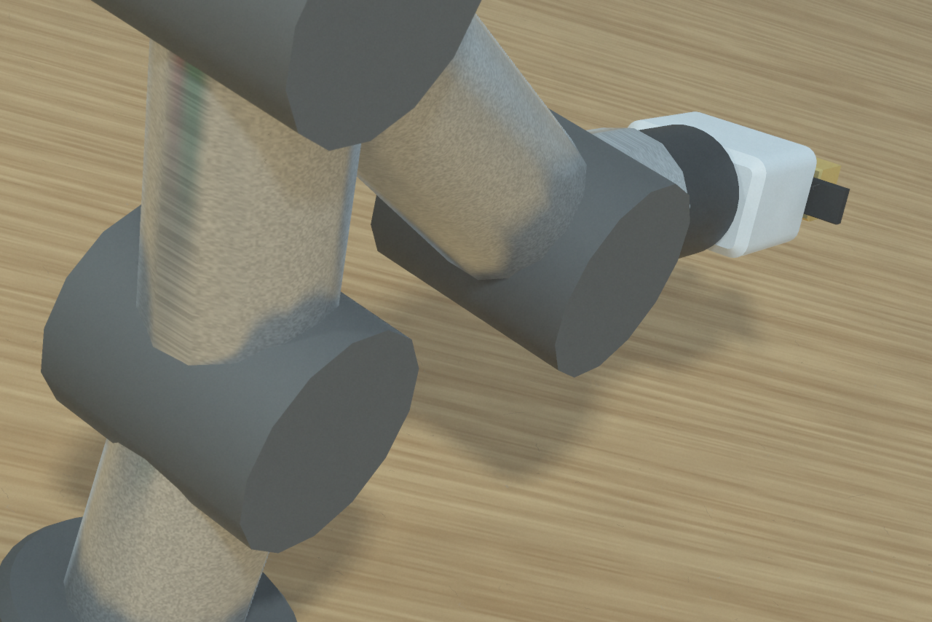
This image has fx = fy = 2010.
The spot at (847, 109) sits 150cm from the camera.
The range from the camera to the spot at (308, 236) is 55cm.
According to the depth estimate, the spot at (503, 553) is 82cm from the camera.
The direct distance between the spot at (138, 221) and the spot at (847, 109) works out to 98cm.
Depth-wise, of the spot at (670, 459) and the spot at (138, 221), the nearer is the spot at (138, 221).
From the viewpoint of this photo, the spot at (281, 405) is 57cm away.
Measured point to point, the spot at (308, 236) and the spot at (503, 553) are 30cm apart.
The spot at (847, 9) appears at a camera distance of 175cm.
